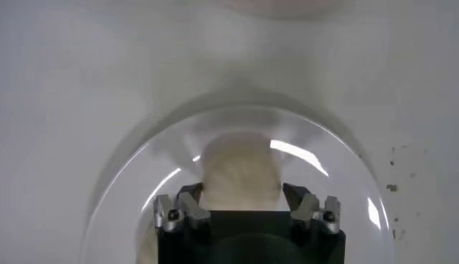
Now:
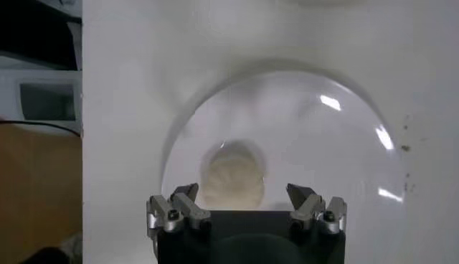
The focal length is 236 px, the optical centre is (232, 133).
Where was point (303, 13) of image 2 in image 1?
[263, 28]
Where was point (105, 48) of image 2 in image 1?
out of view
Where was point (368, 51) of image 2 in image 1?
[344, 72]
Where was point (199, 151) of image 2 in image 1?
[133, 212]
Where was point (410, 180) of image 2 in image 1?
[399, 225]
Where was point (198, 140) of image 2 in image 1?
[130, 198]
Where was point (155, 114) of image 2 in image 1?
[75, 165]
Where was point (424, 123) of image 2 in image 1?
[412, 156]
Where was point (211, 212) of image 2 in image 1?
on the gripper
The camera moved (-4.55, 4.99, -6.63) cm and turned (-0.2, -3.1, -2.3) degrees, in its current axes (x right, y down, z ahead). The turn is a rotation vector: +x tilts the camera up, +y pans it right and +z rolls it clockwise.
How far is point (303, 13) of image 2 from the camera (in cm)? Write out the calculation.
Match in image 1: (263, 28)
Lens distortion: small
Without the rotation = (263, 28) rotated by (0.2, 3.1, 2.3) degrees = (280, 28)
Parallax in x = 280 - 303 = -23 px
Pixels from centre = 280 - 232 = 48 px
Depth = (focal length · move right - pixels from centre · move ahead) / parallax = (236 · (-4.55) - 48 · (-6.63)) / (-23) = (-1073.8 - (-318.24)) / (-23) = -755.56 / (-23) = 32.9 cm
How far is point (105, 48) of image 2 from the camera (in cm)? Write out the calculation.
Match in image 1: out of view, so can't triangulate
Depth by eye ≈ 30.2 cm
